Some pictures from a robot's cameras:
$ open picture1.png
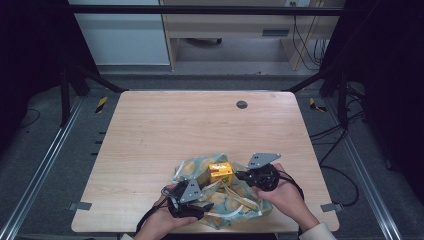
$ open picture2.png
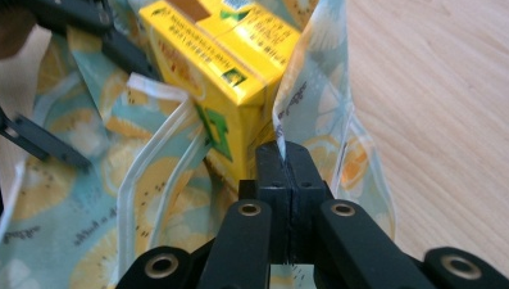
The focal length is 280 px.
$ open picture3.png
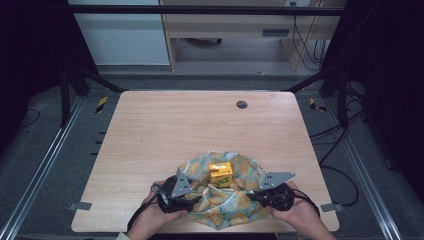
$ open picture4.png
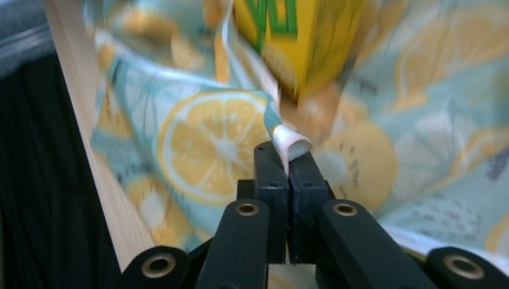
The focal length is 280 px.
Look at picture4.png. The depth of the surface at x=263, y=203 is 73 mm.
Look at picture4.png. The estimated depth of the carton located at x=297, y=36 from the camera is 137 mm.
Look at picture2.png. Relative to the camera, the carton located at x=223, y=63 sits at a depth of 94 mm.
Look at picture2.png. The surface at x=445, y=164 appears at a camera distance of 195 mm.
